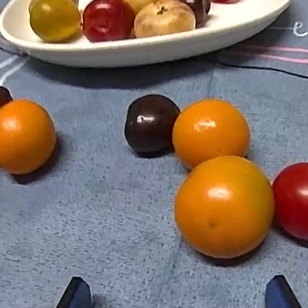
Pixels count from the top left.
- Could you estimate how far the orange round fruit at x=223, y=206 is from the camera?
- About 11.7 centimeters from the camera.
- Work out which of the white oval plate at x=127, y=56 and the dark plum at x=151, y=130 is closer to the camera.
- Looks like the dark plum.
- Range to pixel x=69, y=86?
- Approximately 23.4 centimeters.
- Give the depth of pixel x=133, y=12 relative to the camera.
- The camera is 24.0 centimeters from pixel x=133, y=12.
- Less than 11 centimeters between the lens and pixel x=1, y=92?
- nope
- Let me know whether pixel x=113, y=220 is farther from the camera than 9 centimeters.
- yep
